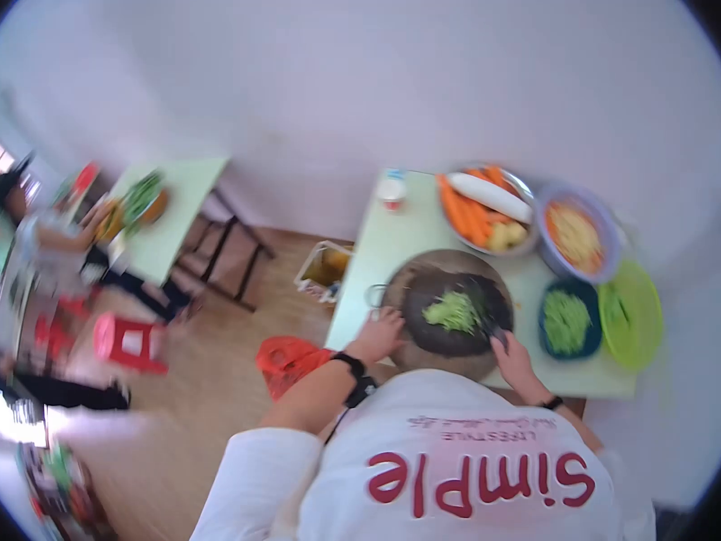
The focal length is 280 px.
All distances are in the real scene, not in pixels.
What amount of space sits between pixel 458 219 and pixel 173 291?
1.497 m

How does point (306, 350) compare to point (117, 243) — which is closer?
point (117, 243)

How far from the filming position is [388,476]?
0.551 feet

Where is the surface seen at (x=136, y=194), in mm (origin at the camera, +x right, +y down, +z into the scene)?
(-942, -316, 843)

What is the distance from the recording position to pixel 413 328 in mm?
626

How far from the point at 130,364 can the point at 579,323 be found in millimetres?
2130

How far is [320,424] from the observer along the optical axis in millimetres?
325

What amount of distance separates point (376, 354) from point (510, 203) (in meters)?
0.517

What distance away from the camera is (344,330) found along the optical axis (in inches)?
25.87

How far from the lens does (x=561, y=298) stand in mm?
585

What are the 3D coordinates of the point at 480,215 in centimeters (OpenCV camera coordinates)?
(31.7, -14.2, 67.0)

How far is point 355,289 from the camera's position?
2.287 ft

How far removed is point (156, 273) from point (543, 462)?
1588mm

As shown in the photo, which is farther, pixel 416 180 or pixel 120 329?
pixel 120 329

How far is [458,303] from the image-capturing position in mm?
617

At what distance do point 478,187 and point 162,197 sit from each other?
3.776 ft

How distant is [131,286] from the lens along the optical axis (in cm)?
105.0

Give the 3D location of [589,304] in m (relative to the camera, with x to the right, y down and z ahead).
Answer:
(0.622, 0.097, 0.551)

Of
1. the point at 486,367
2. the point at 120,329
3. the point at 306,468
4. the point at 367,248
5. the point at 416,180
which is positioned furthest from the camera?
the point at 120,329

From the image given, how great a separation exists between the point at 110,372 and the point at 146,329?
481 millimetres

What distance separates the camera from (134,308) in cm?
114.7

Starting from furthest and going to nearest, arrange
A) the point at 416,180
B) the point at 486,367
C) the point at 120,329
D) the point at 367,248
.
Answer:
the point at 120,329, the point at 416,180, the point at 367,248, the point at 486,367

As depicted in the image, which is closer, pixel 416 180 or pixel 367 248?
pixel 367 248
